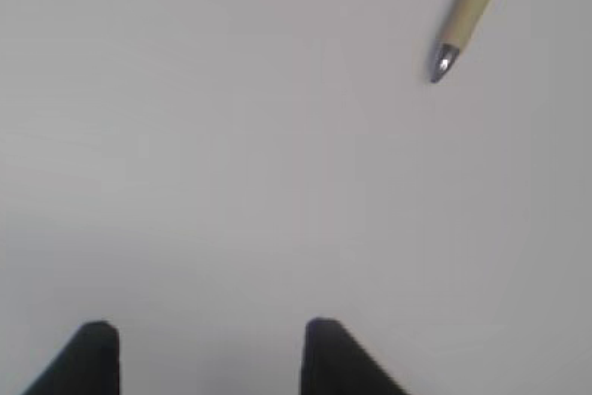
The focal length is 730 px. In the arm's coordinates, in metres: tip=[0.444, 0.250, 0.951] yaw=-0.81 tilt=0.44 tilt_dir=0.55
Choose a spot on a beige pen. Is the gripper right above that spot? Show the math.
Beige pen: at (470, 0)
Going straight down, the gripper lands at: (162, 282)
Gap right in the picture ≈ 0.131 m
Gap up in the picture ≈ 0.121 m
Picture right, in the arm's axes = (cos(yaw), sin(yaw)) = (cos(-0.81), sin(-0.81)) = (0.689, -0.724)
Picture up, in the arm's axes = (-sin(yaw), cos(yaw)) = (0.724, 0.689)
Move = gap right × picture right + gap up × picture up = 0.131 × (0.689, -0.724) + 0.121 × (0.724, 0.689) = (0.178, -0.011) m
Goal = tip + move = (0.444, 0.250) + (0.178, -0.011) = (0.622, 0.239) m
Length of the move = √(0.178² + (-0.011)²) = 0.178 m
Lined up (within 0.02 m)? 0.178 ≥ 0.02, so no
